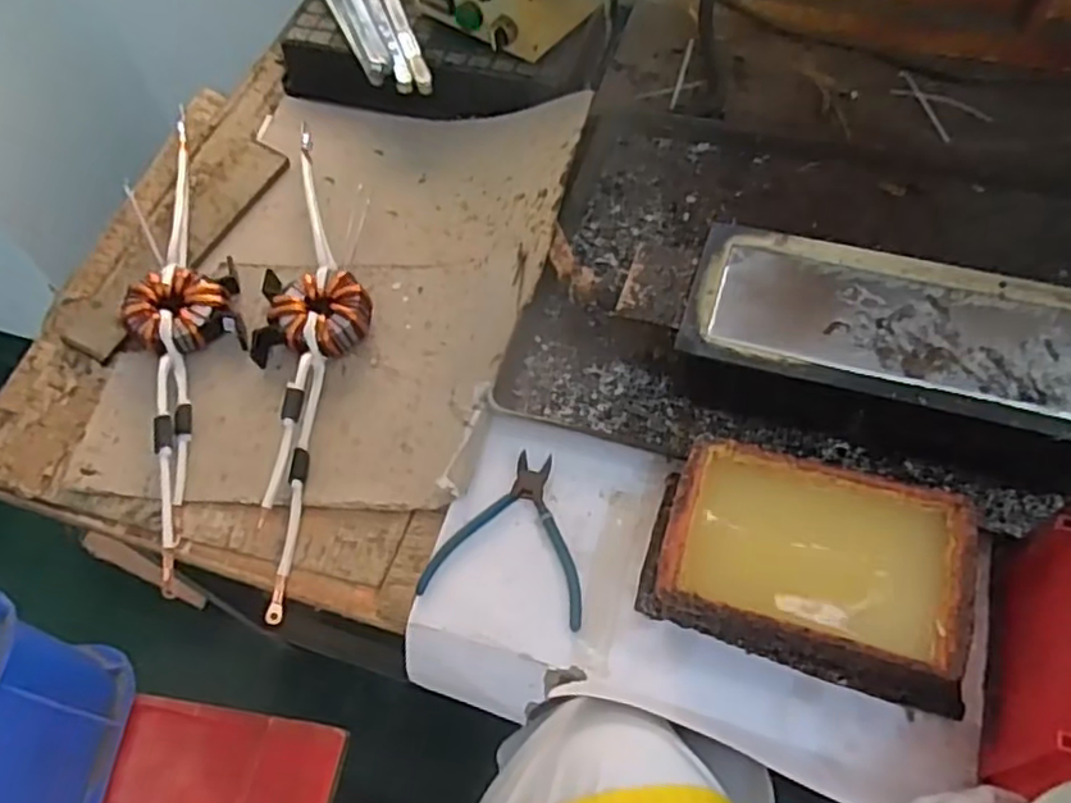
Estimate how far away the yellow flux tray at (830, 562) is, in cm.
56.2
